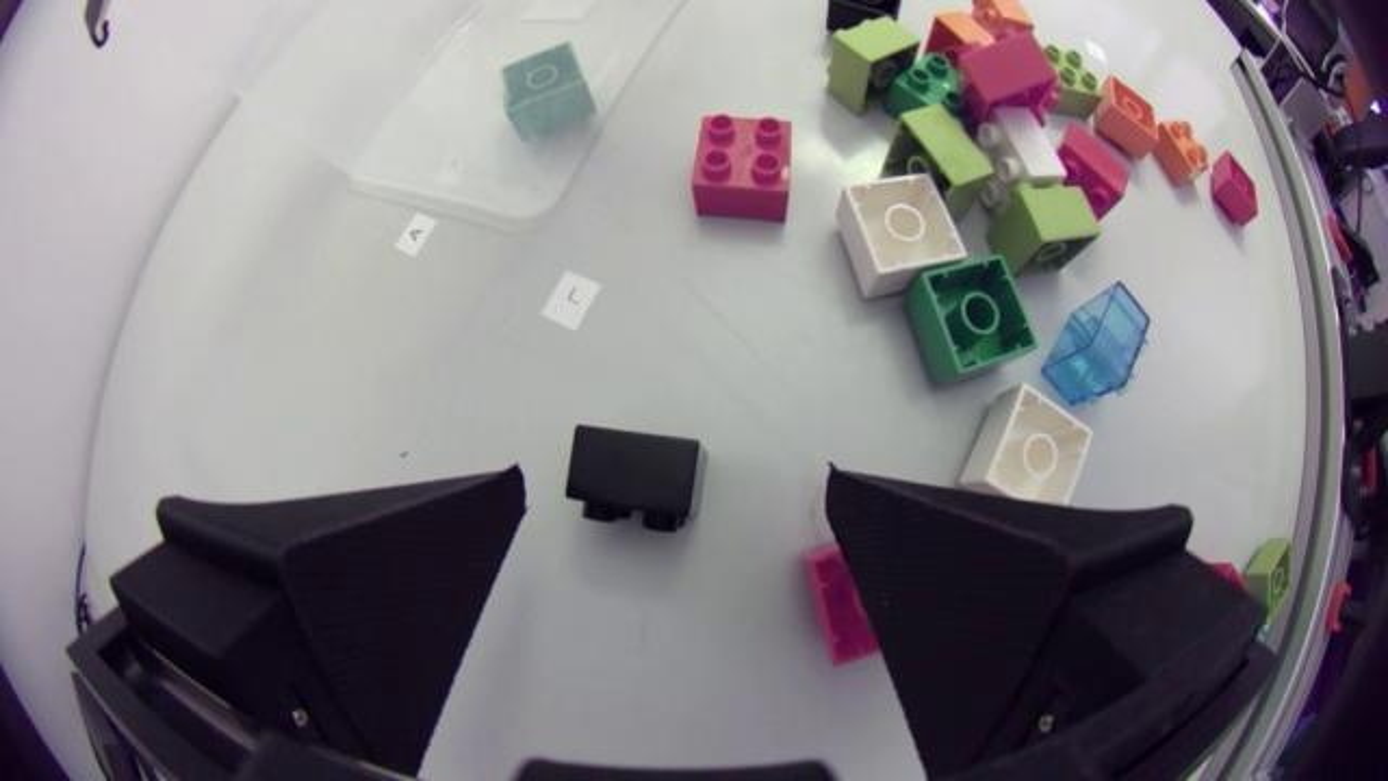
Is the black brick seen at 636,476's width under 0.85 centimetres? No.
